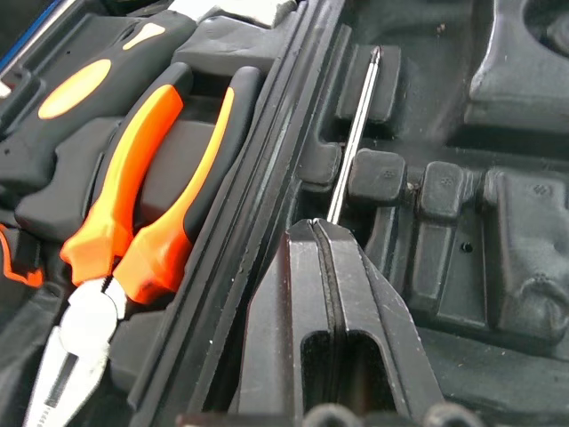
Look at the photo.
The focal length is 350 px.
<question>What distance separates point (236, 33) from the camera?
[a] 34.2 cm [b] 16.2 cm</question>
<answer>b</answer>
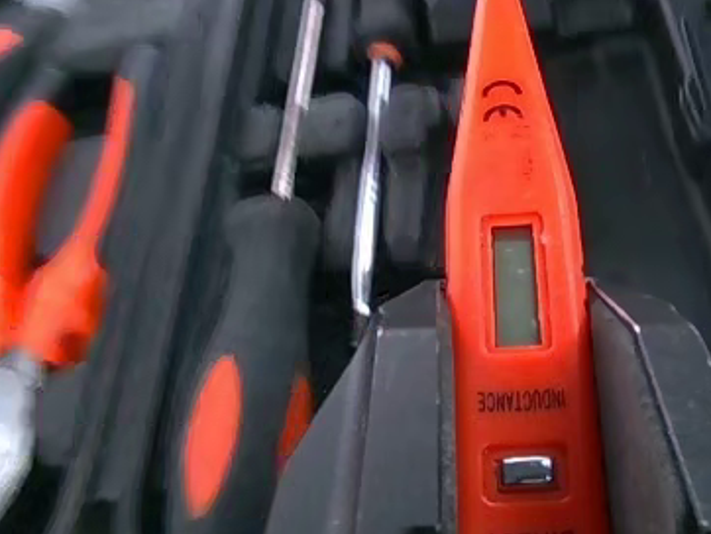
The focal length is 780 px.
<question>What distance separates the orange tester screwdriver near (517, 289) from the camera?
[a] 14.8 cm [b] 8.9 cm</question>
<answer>b</answer>
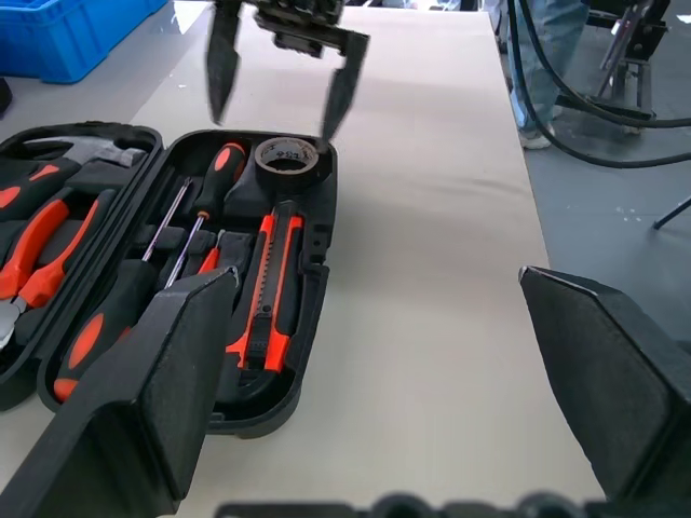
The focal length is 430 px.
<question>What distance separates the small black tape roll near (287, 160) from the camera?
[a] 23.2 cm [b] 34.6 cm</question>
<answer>b</answer>
